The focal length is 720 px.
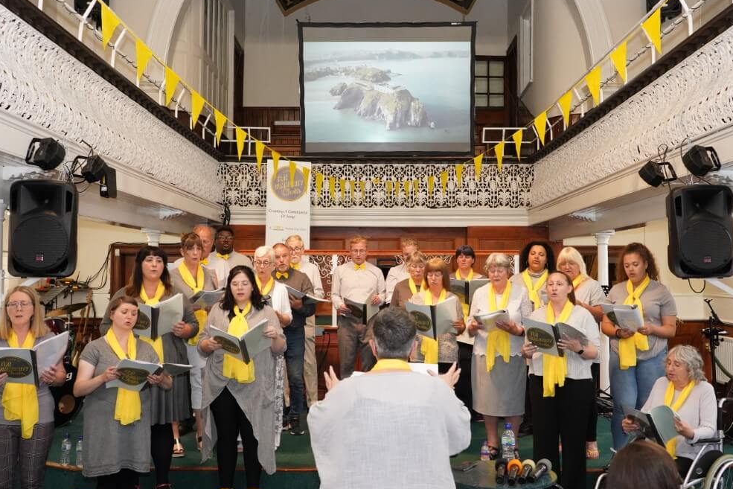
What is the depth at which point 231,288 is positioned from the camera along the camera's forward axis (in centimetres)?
460

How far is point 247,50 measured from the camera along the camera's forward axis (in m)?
15.6

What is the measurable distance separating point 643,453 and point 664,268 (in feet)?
31.5

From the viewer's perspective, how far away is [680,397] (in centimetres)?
411

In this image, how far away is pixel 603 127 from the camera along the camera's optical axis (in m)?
7.08

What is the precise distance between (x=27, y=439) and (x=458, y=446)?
271 cm

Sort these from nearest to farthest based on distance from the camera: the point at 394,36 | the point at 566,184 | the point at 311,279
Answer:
the point at 311,279, the point at 566,184, the point at 394,36

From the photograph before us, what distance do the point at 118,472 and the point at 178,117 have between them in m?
6.41

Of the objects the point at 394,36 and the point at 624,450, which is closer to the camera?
the point at 624,450

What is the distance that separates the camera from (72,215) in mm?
4644

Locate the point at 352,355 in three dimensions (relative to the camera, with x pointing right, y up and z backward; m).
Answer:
(-0.12, -0.97, -6.30)

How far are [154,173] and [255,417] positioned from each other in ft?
11.2

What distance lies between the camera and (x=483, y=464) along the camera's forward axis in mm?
4125

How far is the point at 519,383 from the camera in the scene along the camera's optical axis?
5.06 meters

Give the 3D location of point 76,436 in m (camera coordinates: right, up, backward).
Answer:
(-2.54, -1.68, -6.28)

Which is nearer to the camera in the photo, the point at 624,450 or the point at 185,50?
the point at 624,450

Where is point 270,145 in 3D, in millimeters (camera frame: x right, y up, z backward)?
(-1973, 2034, -14742)

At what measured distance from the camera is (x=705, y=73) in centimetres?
481

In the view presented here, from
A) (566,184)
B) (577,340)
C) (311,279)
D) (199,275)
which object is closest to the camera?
(577,340)

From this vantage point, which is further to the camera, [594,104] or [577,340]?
[594,104]

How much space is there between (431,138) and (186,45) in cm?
407

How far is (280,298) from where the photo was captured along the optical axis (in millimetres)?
5210

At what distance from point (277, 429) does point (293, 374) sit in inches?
39.8
